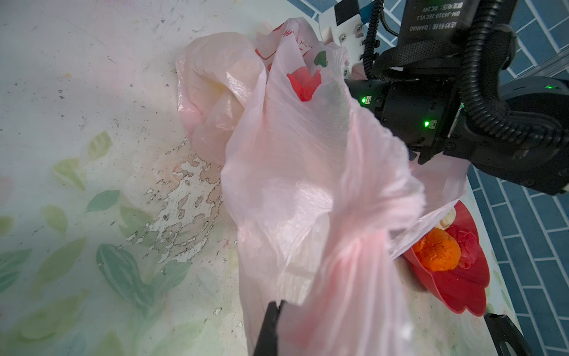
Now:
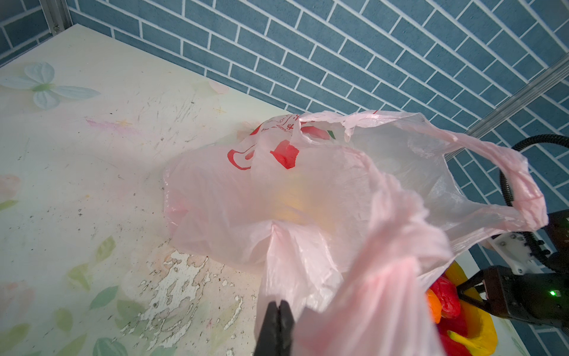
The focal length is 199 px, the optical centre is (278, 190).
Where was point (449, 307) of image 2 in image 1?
[464, 253]
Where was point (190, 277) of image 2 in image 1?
[204, 193]
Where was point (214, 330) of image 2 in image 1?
[231, 250]
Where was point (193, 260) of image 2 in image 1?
[206, 176]
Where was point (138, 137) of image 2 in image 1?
[130, 11]
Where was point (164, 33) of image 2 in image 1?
out of view
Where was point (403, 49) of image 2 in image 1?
out of view
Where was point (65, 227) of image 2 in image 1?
[42, 109]
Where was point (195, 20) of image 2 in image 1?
out of view
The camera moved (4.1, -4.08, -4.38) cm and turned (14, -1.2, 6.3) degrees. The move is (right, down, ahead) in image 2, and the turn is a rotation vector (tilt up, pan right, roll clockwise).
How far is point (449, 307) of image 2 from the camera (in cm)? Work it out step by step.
Same point in image 1: (464, 253)
Lens distortion: small, but non-square pixels can throw off triangulation
Estimated depth ≈ 33.7 cm
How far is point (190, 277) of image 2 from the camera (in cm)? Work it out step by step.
Same point in image 1: (204, 193)
Lens distortion: small, but non-square pixels can throw off triangulation
Estimated depth ≈ 26.8 cm
